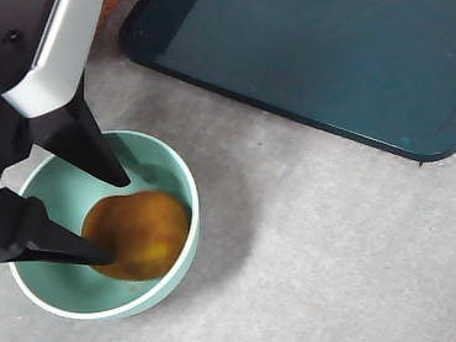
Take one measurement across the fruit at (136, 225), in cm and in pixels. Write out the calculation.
True size: about 5.5 cm
Opposite edges: (136, 192), (136, 281)
Size in the image = 281 - 192 = 89 px
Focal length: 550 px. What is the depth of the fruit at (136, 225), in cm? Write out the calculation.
Distance = focal length * true size / size in the image = 550 * 5.5 / 89 = 34.0 cm
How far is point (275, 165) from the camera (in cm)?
37.2
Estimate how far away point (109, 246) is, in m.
0.338
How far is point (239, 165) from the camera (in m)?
0.379
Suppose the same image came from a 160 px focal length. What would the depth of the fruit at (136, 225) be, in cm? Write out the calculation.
Distance = focal length * true size / size in the image = 160 * 5.5 / 89 = 9.9 cm
